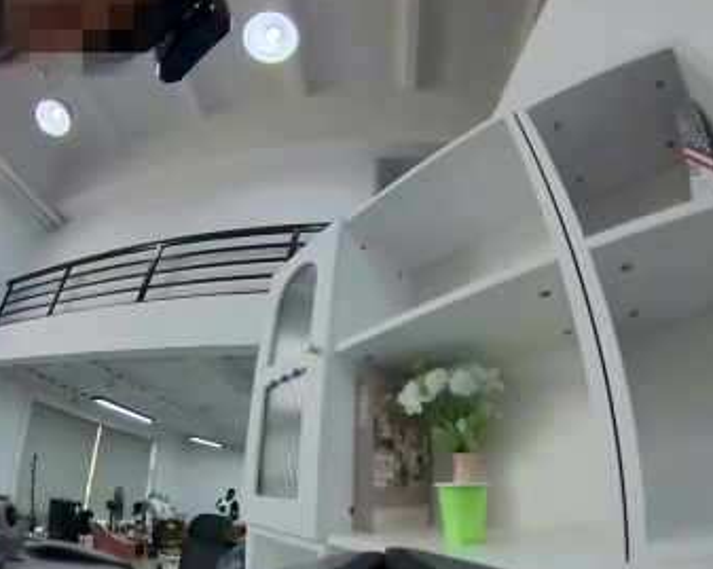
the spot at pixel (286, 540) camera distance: 436 mm
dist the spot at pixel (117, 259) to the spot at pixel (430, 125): 4002 mm
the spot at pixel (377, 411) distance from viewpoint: 519 mm
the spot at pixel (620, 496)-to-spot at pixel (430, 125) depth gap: 3653 mm
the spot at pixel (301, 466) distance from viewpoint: 467 mm
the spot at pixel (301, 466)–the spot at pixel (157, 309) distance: 2810 mm
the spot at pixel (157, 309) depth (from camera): 2707 mm
